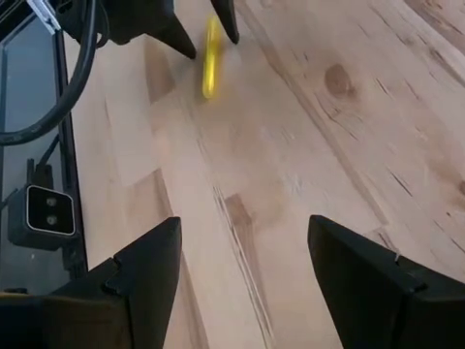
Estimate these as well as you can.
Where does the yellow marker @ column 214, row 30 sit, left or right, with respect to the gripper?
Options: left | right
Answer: left
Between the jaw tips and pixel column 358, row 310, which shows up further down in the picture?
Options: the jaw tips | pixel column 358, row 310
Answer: pixel column 358, row 310
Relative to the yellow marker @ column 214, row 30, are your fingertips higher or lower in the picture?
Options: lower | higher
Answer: lower
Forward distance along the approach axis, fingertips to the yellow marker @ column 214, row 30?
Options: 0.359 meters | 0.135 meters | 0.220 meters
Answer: 0.220 meters
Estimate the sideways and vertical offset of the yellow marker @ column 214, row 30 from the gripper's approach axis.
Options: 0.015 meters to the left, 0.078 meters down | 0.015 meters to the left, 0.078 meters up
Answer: 0.015 meters to the left, 0.078 meters up
